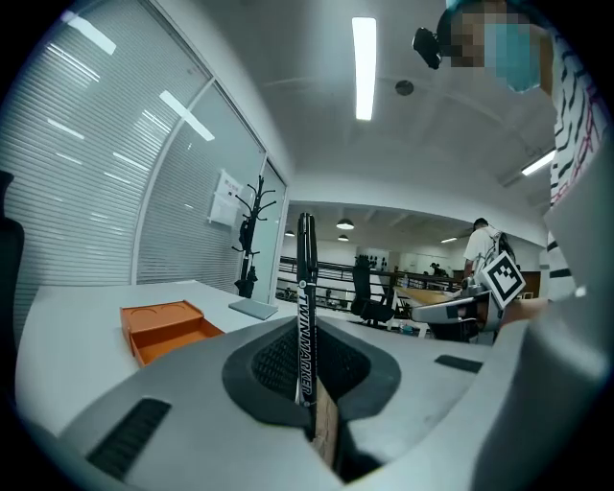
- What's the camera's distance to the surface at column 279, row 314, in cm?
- 70.8 centimeters
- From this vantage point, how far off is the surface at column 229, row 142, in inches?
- 44.4 inches
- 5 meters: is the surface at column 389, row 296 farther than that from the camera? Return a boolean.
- false
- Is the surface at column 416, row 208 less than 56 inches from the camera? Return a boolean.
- false
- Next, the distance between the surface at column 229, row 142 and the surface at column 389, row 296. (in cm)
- 314.8 centimeters
